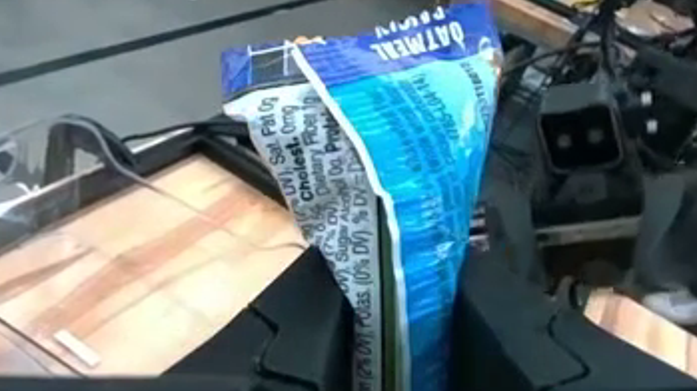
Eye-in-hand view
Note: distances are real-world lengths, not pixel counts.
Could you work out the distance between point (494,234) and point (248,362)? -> About 34.5 cm apart.
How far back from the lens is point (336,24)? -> Point (336,24) sits about 388.7 cm away.
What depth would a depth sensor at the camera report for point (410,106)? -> About 8.6 cm from the camera.
